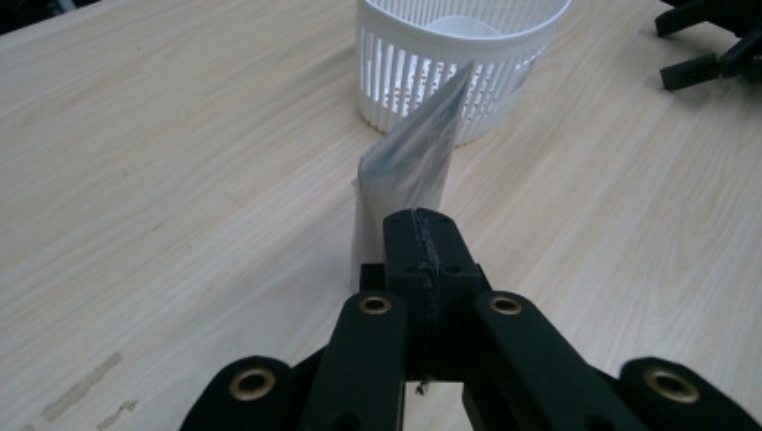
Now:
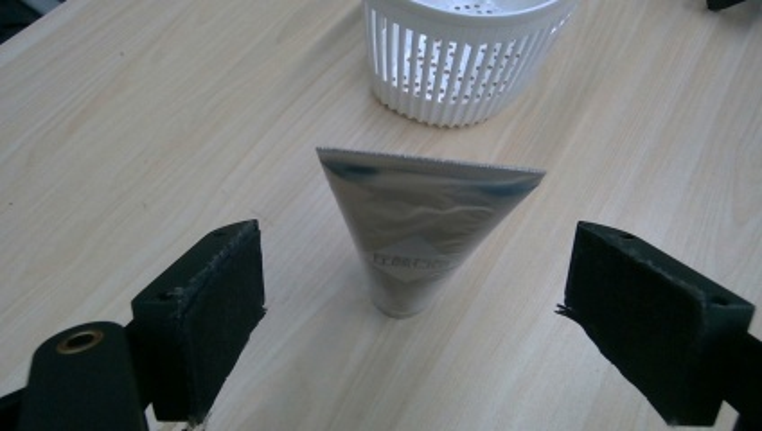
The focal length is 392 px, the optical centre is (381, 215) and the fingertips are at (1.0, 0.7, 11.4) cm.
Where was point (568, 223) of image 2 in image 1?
[523, 245]
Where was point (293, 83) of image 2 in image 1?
[288, 93]
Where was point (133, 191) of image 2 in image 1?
[118, 159]
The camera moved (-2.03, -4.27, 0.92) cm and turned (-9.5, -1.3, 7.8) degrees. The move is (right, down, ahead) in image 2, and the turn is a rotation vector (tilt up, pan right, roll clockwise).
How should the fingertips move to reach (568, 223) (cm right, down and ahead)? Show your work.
Same point in image 1: (523, 245)
Lens distortion: small
Without the rotation = (523, 245) rotated by (9.5, 1.3, -7.8) degrees = (532, 160)
Shift in y = 160 − 223 = -63 px
Pixels from centre = 160 − 215 = -55 px
Depth = (focal length × move down − pixels from centre × move ahead) ÷ shift = (392 × (-4.27) − (-55) × 0.92) ÷ (-63) = (-1673.84 − (-50.6)) ÷ (-63) = -1623.24 ÷ (-63) = 25.8 cm
Right of the camera = (x − centre x) × depth ÷ focal length = (568 − 381) × 25.8 ÷ 392 = 12.3 cm
Down from the camera = (y − centre y) × depth ÷ focal length = (223 − 215) × 25.8 ÷ 392 = 0.5 cm
From the fingertips = (right, down, depth) − fingertips = (12.3, 0.5, 25.8) − (1.0, 0.7, 11.4) = (11.3, -0.2, 14.4) cm
Would the fingertips close on that exact spot? no
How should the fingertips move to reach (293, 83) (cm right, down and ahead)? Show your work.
Same point in image 1: (288, 93)
Lens distortion: small
Without the rotation = (288, 93) rotated by (9.5, 1.3, -7.8) degrees = (270, 33)
Shift in y = 33 − 83 = -50 px
Pixels from centre = 33 − 215 = -182 px
Depth = (focal length × move down − pixels from centre × move ahead) ÷ shift = (392 × (-4.27) − (-182) × 0.92) ÷ (-50) = (-1673.84 − (-167.44)) ÷ (-50) = -1506.4 ÷ (-50) = 30.1 cm
Right of the camera = (x − centre x) × depth ÷ focal length = (293 − 381) × 30.1 ÷ 392 = -6.8 cm
Down from the camera = (y − centre y) × depth ÷ focal length = (83 − 215) × 30.1 ÷ 392 = -10.1 cm
From the fingertips = (right, down, depth) − fingertips = (-6.8, -10.1, 30.1) − (1.0, 0.7, 11.4) = (-7.8, -10.8, 18.7) cm
Would the fingertips close on that exact spot? no
